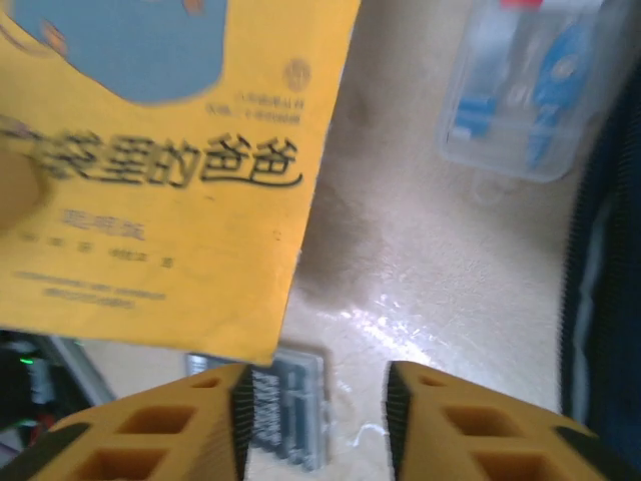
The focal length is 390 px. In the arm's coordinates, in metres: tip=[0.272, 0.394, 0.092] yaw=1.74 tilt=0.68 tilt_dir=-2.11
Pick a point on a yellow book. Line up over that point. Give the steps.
Yellow book: at (170, 119)
Going straight down, the gripper lands at: (419, 324)
Error right in the image ≈ -0.054 m
Error up in the image ≈ 0.071 m
Image right, in the arm's axes = (cos(yaw), sin(yaw)) = (cos(1.74), sin(1.74)) = (-0.168, 0.986)
Image up, in the arm's axes = (-sin(yaw), cos(yaw)) = (-0.986, -0.168)
Move = error right · image right + error up · image up = -0.054 · (-0.168, 0.986) + 0.071 · (-0.986, -0.168) = (-0.061, -0.065) m
New position = tip + move = (0.272, 0.394) + (-0.061, -0.065) = (0.211, 0.329) m
Distance to move = √((-0.061)² + (-0.065)²) = 0.089 m
Lined up before the move (within 0.02 m)? 0.089 ≥ 0.02, so no
